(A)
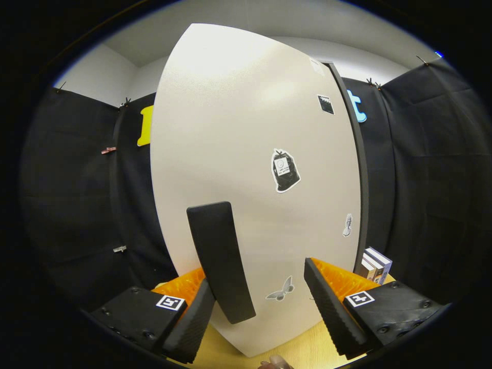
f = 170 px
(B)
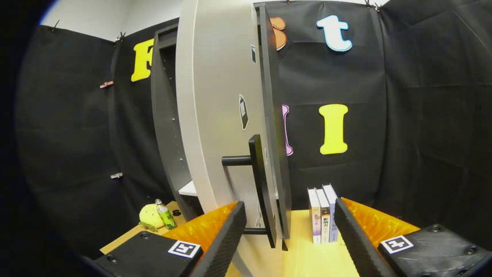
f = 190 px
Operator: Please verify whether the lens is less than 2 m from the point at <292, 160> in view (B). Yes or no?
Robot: Yes.
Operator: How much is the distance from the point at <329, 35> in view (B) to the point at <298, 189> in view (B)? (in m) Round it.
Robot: 1.03 m.
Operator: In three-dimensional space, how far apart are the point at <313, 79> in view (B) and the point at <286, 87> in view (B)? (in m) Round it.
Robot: 0.15 m.
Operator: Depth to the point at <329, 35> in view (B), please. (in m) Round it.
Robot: 0.81 m.
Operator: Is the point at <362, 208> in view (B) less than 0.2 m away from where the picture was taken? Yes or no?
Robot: Yes.
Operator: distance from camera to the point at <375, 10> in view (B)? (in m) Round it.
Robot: 0.66 m.
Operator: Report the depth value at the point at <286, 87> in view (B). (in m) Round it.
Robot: 0.92 m.
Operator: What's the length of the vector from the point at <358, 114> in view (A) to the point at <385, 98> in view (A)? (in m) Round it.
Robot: 0.33 m.
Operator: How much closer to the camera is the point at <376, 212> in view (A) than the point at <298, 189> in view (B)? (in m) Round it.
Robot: 0.27 m.
